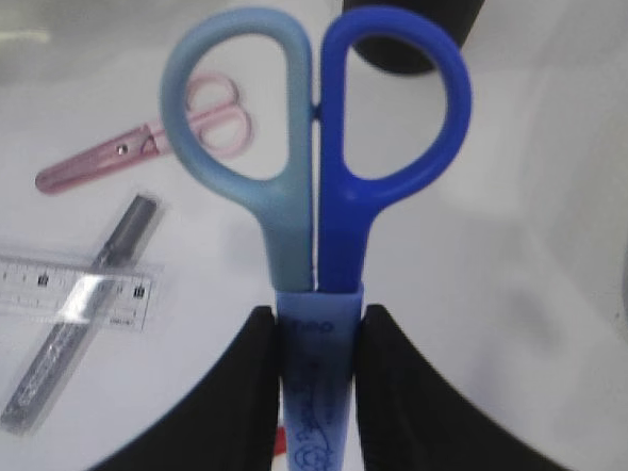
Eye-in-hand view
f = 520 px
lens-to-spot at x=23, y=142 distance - 31 centimeters
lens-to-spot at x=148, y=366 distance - 28 centimeters
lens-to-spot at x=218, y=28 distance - 9 centimeters
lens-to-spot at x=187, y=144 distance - 10 centimeters
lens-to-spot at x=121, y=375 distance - 28 centimeters
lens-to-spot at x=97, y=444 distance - 27 centimeters
